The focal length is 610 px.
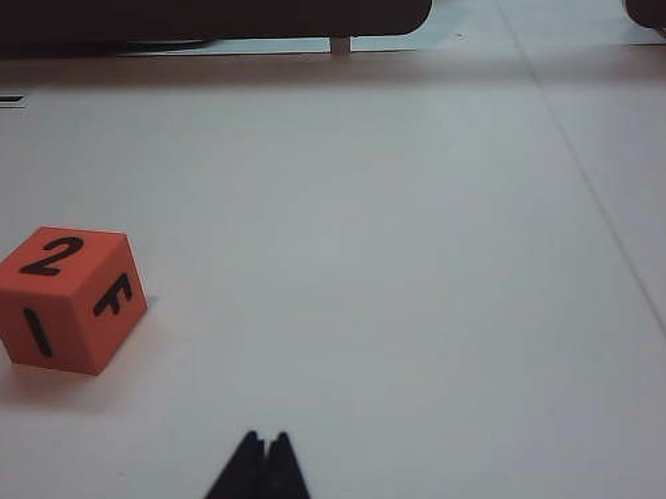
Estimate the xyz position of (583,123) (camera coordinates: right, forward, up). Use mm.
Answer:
(214, 520, 108)

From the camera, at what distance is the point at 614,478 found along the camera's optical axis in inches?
9.77

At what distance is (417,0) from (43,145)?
0.41 metres

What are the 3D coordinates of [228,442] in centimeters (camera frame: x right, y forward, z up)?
(-4.6, 26.9, -8.4)

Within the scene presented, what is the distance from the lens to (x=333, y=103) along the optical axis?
584mm

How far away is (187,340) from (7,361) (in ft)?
0.30

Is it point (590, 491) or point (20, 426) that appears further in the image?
point (20, 426)

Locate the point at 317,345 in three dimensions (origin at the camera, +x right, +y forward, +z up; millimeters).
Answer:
(-8, 315, -49)

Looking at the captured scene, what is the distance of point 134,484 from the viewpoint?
0.833 feet

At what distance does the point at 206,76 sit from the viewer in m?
0.66

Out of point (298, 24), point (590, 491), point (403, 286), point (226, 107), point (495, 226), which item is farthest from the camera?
point (298, 24)

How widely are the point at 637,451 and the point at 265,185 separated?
0.30 m

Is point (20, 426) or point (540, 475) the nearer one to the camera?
point (540, 475)

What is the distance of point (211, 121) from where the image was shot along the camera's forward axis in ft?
1.84

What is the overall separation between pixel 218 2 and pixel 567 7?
47.8cm

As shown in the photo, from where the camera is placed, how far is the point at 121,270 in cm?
31.3

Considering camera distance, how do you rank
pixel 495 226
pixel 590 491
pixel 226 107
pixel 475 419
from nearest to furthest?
pixel 590 491 < pixel 475 419 < pixel 495 226 < pixel 226 107

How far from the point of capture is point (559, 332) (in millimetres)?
316

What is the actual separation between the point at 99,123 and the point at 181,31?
194 mm

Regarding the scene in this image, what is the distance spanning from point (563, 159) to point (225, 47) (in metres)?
0.46

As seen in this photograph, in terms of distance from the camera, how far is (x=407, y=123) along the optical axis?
538 mm

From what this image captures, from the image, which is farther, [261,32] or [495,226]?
[261,32]

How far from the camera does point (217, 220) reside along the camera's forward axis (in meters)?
0.42
